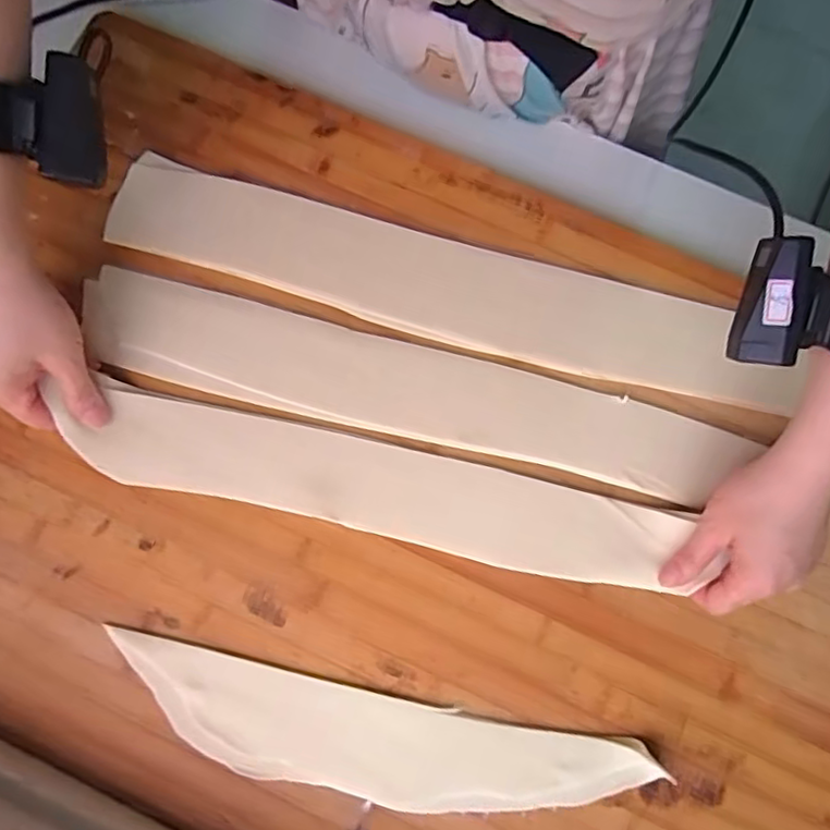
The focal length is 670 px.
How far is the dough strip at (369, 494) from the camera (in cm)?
44.9
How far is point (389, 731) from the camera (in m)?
0.414
